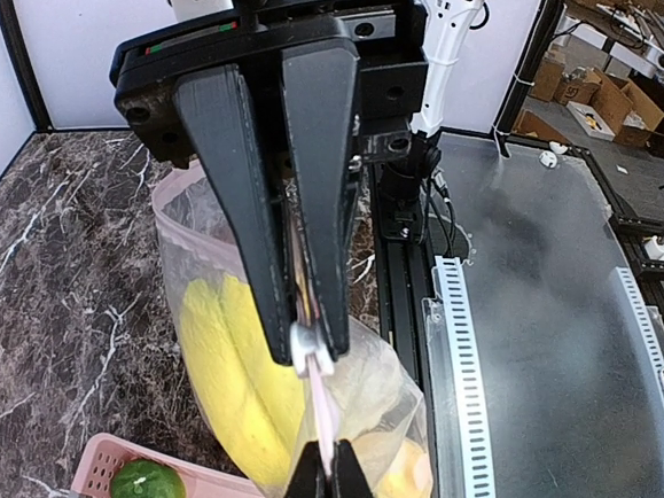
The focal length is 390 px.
Input: Depth ordering question: the surface at [156, 333] in front of the surface at [570, 261] relative to the camera? Write 1 for yes and 0 for no.
Output: 1
Input: Work out how far the surface at [454, 325] is from the camera's viewpoint. Use centimeters.
Output: Estimated at 49.2 cm.
Input: depth check: the surface at [69, 196] vs the surface at [603, 64], which is farther
Output: The surface at [603, 64] is deeper.
Input: How far are the surface at [156, 333] and the surface at [570, 261] from each other, in centimeters?
Output: approx 64.0 cm
Input: Looking at this photo, is the surface at [453, 180] farther from the camera than the surface at [614, 403]? Write 1 for yes and 0 for no.
Output: 1
Input: Say how far the surface at [69, 196] is from the surface at [453, 180]. Use centimeters.
Output: The distance is about 66.7 cm.
Input: Distance of the surface at [603, 64] relative to the surface at [454, 325], in centimeters?
Output: About 409.7 cm apart.
